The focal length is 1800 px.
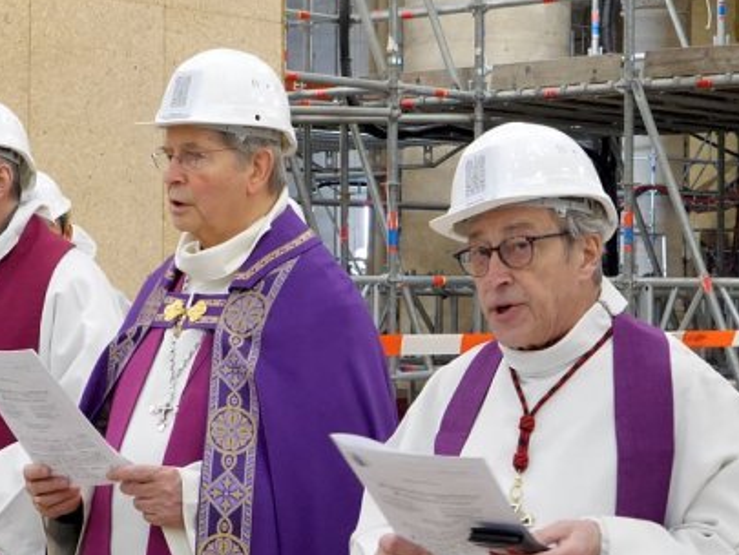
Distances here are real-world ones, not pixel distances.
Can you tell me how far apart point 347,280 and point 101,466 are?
729mm

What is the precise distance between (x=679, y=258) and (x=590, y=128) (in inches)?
178

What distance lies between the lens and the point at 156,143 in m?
8.50

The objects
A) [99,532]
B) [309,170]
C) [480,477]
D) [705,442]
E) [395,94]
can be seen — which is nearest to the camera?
[480,477]

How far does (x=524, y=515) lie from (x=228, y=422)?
85 cm

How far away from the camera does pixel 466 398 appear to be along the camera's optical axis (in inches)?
134

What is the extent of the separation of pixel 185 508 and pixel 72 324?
0.89 meters

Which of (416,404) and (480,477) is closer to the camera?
(480,477)

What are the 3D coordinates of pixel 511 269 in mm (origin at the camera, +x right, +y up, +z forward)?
(259, 15, 3272)

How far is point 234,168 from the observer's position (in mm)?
3957

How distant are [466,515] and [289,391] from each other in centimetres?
108

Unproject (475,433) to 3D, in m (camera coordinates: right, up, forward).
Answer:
(0.20, -0.29, 3.34)

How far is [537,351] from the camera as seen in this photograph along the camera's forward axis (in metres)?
3.31

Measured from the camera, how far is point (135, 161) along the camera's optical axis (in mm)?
8359

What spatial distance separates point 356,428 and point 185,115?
0.77 meters

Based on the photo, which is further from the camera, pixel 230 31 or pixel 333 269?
pixel 230 31

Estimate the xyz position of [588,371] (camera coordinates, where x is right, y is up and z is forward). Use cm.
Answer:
(40, -17, 327)

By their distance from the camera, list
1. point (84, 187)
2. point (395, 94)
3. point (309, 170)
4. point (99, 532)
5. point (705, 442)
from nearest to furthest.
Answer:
point (705, 442) < point (99, 532) < point (84, 187) < point (395, 94) < point (309, 170)

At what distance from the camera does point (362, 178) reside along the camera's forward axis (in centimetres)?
1780

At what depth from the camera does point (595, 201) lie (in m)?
3.33

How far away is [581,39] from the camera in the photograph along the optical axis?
2048 centimetres

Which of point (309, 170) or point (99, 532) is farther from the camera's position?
point (309, 170)

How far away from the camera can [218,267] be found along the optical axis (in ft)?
13.0
